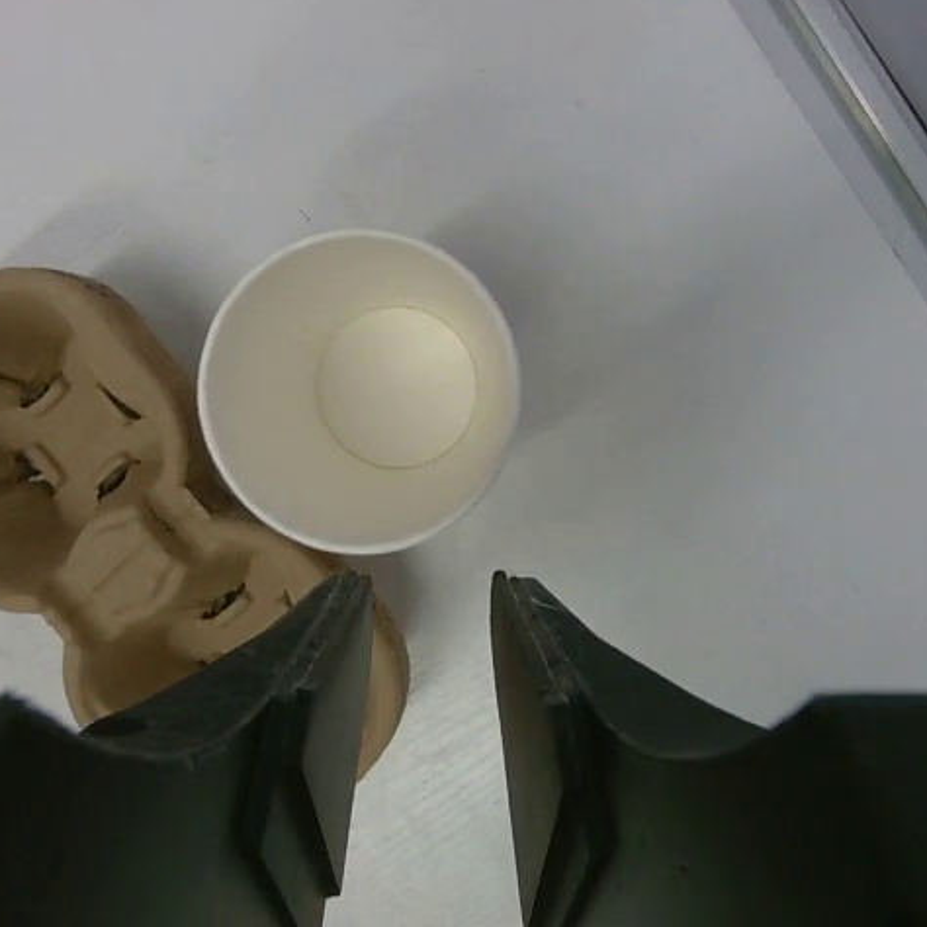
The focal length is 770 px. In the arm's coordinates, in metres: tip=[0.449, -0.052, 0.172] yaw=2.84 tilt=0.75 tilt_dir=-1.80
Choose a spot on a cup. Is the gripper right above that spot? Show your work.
Cup: pixel (362, 374)
Spot straight below the gripper: (441, 483)
Error right in the image ≈ -0.033 m
Error up in the image ≈ 0.032 m
Image right, in the arm's axes = (cos(yaw), sin(yaw)) = (cos(2.84), sin(2.84)) = (-0.955, 0.297)
Image up, in the arm's axes = (-sin(yaw), cos(yaw)) = (-0.297, -0.955)
Move = error right × image right + error up × image up = -0.033 × (-0.955, 0.297) + 0.032 × (-0.297, -0.955) = (0.022, -0.040) m
Target = tip + move = (0.449, -0.052) + (0.022, -0.040) = (0.471, -0.092) m
Distance to move = √(0.022² + (-0.040)²) = 0.046 m
Lined up (within 0.02 m)? 0.046 ≥ 0.02, so no
